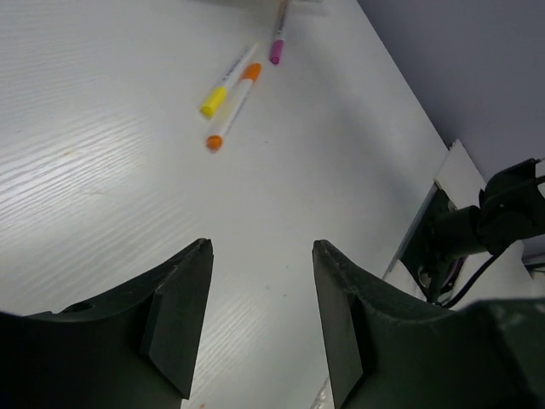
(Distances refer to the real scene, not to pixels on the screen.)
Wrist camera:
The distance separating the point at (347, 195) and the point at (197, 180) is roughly 188 mm.
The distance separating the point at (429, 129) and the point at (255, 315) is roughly 516 mm.
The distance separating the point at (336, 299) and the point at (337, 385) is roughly 26 mm.
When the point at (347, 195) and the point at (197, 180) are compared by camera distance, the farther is the point at (347, 195).
